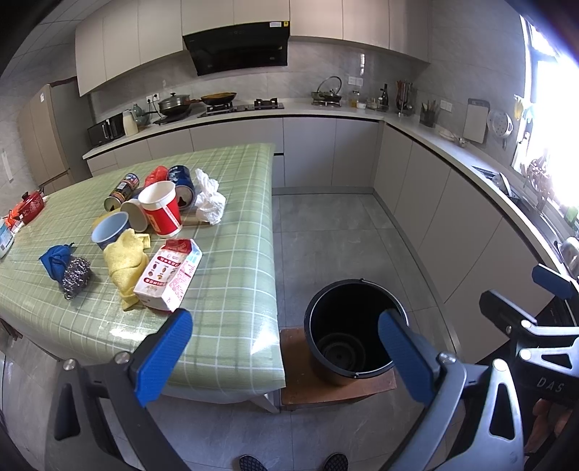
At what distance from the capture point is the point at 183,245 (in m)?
0.29

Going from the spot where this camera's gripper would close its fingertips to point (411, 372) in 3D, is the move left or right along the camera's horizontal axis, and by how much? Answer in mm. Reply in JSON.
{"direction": "right", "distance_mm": 51}

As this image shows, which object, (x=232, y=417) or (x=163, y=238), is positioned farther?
(x=232, y=417)

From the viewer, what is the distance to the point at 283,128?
1.57m

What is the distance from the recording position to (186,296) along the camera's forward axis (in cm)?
26.0

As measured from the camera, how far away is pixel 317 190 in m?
2.00

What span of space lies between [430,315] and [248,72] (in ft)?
8.10

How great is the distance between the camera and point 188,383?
19.5cm

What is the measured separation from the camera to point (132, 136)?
1.48m

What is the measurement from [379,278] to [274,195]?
121.4 centimetres

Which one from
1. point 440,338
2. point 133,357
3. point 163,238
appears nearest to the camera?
point 133,357

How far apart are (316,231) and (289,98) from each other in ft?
4.49

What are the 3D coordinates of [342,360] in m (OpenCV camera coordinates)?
(0.183, 0.340, 0.590)

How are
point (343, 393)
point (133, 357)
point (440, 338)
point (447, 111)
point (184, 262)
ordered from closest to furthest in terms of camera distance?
point (133, 357) → point (184, 262) → point (343, 393) → point (440, 338) → point (447, 111)

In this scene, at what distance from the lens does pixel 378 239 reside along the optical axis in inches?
62.46

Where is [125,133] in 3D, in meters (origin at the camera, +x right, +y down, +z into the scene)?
(-1.439, -1.046, 1.467)

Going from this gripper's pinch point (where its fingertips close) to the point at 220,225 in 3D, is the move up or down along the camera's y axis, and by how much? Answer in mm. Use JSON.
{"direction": "up", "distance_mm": 71}

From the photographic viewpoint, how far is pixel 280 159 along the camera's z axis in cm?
177.6

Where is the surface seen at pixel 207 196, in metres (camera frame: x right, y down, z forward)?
(-0.128, -0.088, 0.360)

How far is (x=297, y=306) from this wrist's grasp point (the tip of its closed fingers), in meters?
1.12

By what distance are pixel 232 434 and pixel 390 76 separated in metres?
3.06

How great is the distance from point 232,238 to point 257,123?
1.54 meters

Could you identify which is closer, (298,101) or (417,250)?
(417,250)

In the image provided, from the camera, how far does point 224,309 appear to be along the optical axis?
9.64 inches

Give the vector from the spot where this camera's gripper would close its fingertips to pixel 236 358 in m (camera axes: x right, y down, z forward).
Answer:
(-0.046, 0.078, 0.073)

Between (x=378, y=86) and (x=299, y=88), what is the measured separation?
836 millimetres

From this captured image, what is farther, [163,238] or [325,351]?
[325,351]
